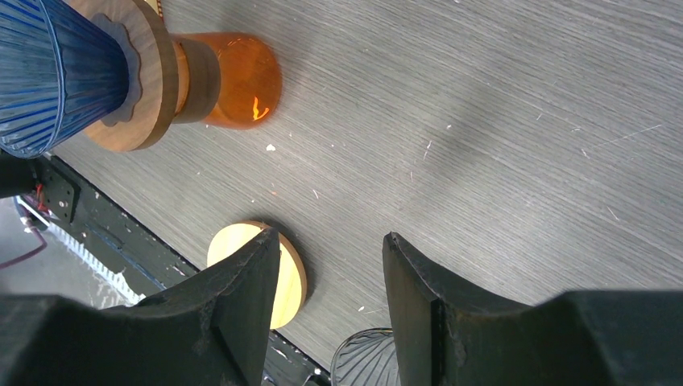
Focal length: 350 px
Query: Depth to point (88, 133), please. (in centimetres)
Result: Maybe 23.5 centimetres.
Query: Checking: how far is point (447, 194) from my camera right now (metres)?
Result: I'd estimate 0.290 metres.
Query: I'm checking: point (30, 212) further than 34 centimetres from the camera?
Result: Yes
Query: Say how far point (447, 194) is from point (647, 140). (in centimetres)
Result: My estimate is 13.5 centimetres.
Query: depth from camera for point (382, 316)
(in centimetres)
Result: 34.3 centimetres or so.
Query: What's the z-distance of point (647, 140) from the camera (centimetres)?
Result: Maybe 22.9 centimetres.
